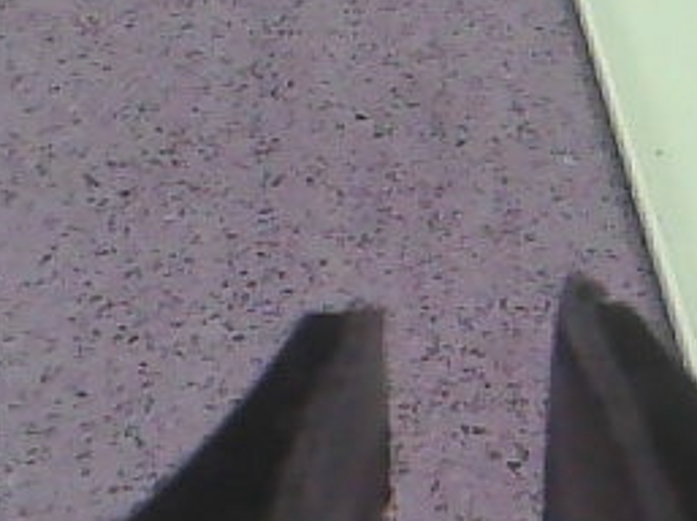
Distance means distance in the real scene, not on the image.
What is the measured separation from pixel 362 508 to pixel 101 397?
9.14 inches

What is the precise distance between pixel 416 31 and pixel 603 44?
6.1 cm

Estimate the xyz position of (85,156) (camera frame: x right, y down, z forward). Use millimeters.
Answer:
(-74, -30, 382)

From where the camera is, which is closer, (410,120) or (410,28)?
(410,120)

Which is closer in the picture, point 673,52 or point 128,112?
point 128,112

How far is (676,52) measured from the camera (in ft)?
1.38

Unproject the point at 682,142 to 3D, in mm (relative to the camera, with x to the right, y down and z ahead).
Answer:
(100, -35, 393)

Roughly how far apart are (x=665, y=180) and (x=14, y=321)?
0.18m

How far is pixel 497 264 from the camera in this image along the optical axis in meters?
0.36

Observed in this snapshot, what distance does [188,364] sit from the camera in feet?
1.11

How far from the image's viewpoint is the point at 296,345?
0.11m

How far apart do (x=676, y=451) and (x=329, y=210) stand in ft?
0.93

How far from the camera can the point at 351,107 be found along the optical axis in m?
0.40

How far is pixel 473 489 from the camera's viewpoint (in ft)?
1.04

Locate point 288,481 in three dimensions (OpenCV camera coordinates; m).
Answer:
(-0.004, 0.014, 0.088)

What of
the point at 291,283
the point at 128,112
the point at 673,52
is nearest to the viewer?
the point at 291,283

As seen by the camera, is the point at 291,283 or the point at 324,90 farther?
the point at 324,90

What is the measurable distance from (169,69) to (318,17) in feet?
0.17

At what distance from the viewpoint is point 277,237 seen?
36.5 centimetres

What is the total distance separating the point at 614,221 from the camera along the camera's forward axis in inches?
14.73

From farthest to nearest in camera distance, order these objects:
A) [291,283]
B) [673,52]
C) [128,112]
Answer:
[673,52], [128,112], [291,283]

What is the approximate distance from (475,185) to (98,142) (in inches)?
4.25

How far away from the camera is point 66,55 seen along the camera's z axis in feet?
1.34
